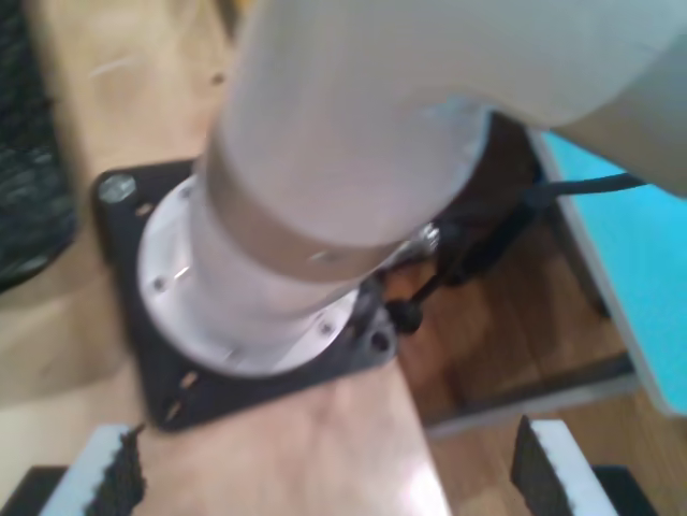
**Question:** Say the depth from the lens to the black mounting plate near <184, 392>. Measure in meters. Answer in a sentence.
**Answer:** Relative to the camera, the black mounting plate near <184, 392> sits at a depth of 0.341 m.

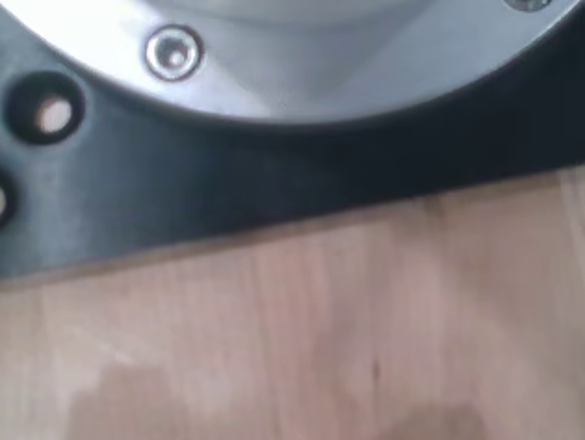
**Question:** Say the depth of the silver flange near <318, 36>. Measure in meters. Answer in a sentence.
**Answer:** Relative to the camera, the silver flange near <318, 36> sits at a depth of 0.168 m.

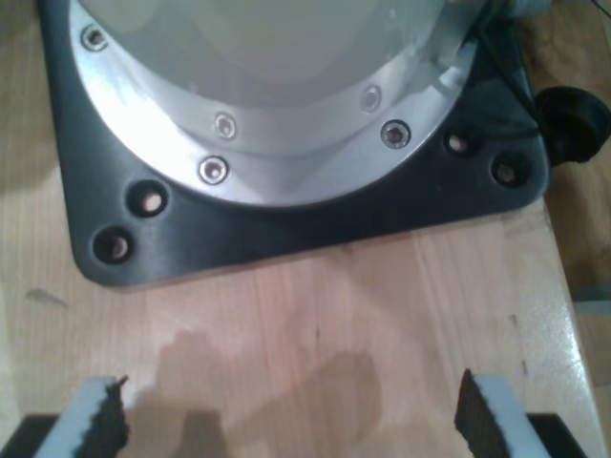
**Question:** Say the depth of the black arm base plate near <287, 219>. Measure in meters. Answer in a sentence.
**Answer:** Relative to the camera, the black arm base plate near <287, 219> sits at a depth of 0.178 m.

